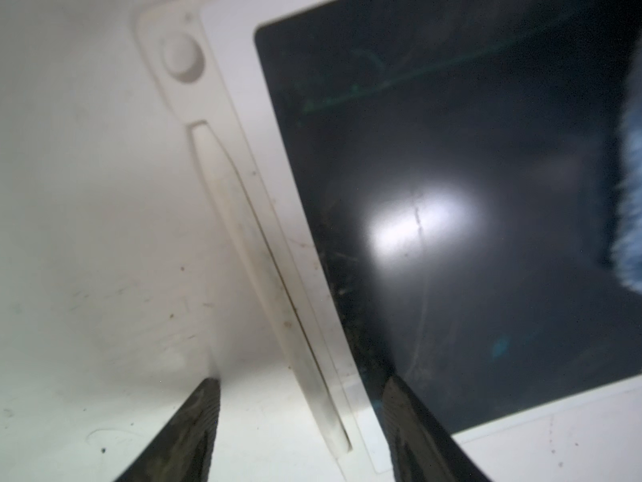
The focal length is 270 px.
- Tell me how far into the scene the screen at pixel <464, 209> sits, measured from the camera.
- 7.7 centimetres or so.
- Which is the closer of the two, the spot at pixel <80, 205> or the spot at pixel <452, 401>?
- It's the spot at pixel <80, 205>.
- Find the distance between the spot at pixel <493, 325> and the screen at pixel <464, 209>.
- Close to 4.2 centimetres.
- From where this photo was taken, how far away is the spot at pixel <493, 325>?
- About 9.5 centimetres from the camera.
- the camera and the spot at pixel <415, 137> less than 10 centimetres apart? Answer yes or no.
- yes
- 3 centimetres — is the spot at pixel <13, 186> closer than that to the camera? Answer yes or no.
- no
